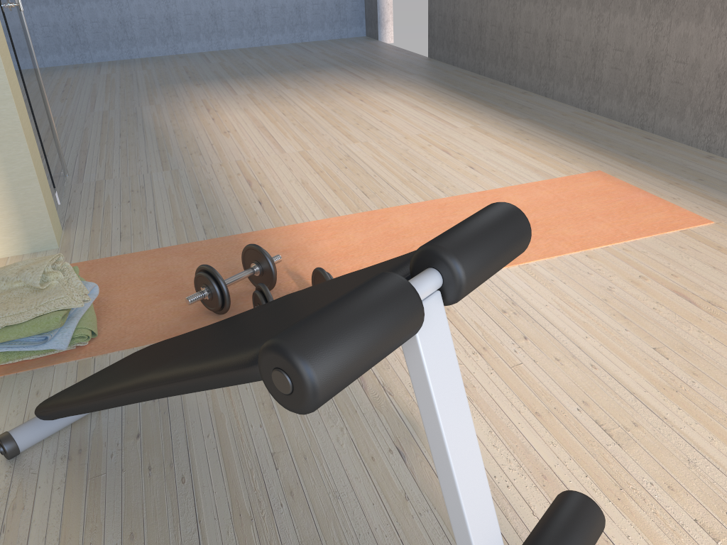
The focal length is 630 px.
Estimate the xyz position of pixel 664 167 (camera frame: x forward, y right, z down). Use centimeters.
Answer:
(314, 150, -52)

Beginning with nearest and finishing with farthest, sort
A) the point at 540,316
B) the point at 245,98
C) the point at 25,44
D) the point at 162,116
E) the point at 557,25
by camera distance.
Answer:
1. the point at 540,316
2. the point at 25,44
3. the point at 557,25
4. the point at 162,116
5. the point at 245,98

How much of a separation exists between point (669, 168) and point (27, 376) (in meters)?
2.93

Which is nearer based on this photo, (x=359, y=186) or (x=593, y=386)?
(x=593, y=386)

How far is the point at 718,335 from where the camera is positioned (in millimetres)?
1848

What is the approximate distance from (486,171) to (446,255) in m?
2.57

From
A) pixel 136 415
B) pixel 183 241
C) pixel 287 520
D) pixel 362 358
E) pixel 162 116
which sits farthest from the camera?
pixel 162 116

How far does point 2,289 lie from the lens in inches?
77.7

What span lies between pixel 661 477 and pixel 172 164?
2989 mm

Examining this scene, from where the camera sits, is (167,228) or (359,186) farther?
(359,186)

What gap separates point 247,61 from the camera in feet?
21.7

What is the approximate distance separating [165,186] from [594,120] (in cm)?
262

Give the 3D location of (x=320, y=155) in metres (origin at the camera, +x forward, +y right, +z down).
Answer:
(3.58, -0.24, -0.66)

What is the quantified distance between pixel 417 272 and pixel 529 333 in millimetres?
1218

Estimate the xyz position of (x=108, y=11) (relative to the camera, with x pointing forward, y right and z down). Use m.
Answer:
(6.88, -2.79, -2.85)

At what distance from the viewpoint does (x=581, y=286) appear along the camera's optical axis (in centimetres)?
214

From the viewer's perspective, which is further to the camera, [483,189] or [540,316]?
[483,189]

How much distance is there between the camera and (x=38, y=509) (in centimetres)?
139

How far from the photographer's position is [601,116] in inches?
159

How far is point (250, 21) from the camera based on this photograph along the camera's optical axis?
7395 millimetres

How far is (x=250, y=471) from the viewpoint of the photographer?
1458mm

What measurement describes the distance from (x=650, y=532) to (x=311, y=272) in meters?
1.40

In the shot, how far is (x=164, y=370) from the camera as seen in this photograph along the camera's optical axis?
93 centimetres
